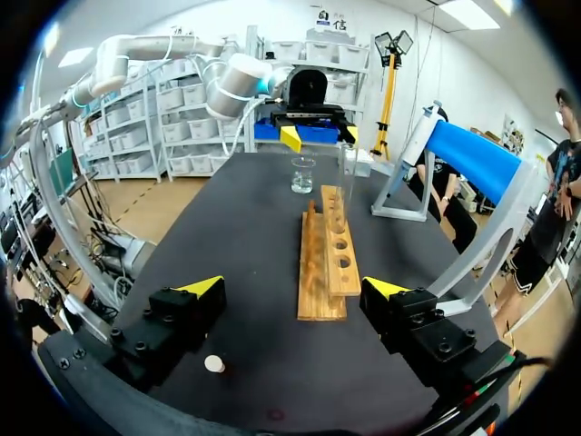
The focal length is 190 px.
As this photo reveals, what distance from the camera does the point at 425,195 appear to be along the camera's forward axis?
1.327 feet

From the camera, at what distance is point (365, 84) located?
67.17 inches

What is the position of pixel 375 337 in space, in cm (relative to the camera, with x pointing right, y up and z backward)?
(11.3, -17.4, -20.8)

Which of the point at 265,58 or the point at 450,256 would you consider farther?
the point at 265,58

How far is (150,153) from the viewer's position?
2.266 metres

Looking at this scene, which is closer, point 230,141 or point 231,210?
point 231,210

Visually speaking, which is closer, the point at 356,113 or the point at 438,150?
the point at 438,150

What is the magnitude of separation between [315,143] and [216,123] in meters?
1.163

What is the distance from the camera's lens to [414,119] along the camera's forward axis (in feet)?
6.454

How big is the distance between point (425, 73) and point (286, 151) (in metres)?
2.226

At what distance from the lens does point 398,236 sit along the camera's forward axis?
386 mm

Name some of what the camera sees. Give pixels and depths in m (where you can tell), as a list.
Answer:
- pipette [419,135]: 0.282 m
- blue stand [471,154]
- wooden rack [327,259]
- white stopper [215,363]: 0.153 m
- glass beaker [303,174]
- clear test tube [346,178]

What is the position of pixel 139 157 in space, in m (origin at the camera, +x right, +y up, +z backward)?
(-2.306, 0.814, -2.073)

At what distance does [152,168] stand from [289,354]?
3.078 metres

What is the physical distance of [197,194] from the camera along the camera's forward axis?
49.6 cm

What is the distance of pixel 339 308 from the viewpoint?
240mm

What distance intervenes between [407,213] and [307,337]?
393mm

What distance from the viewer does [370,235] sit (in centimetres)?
38.8
